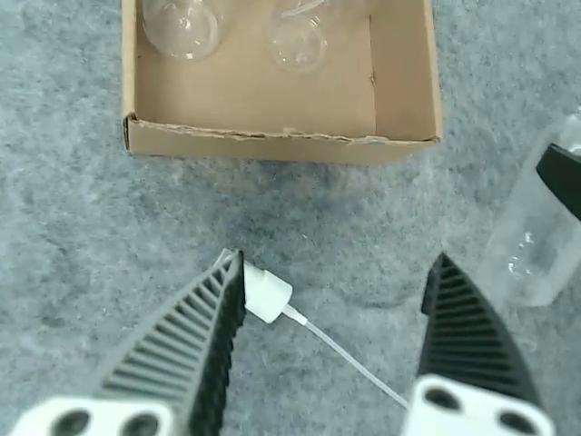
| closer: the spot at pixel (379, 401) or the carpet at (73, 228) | the carpet at (73, 228) |
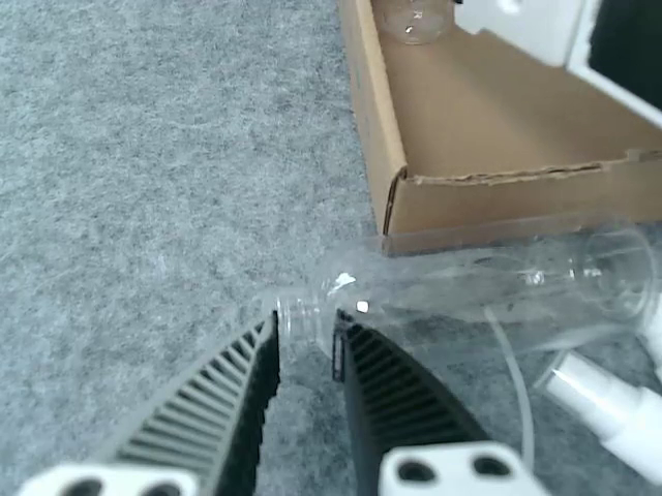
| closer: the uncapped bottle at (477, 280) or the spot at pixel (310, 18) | the uncapped bottle at (477, 280) |
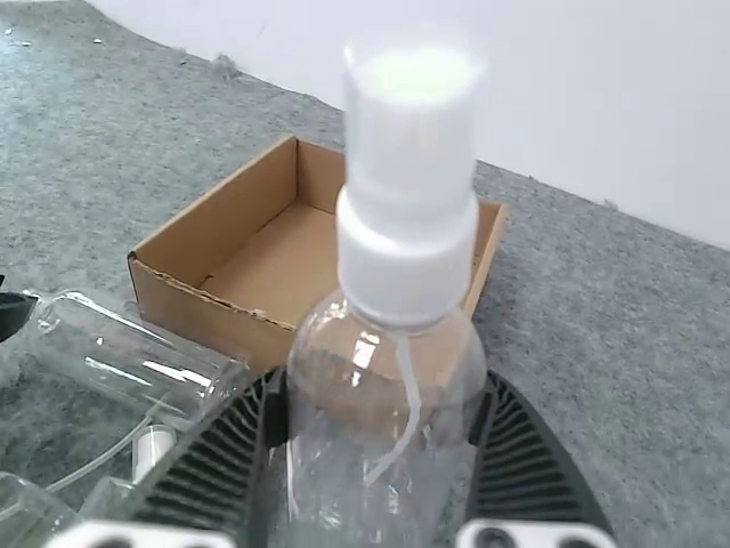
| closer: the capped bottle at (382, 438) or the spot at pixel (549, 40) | the capped bottle at (382, 438) |
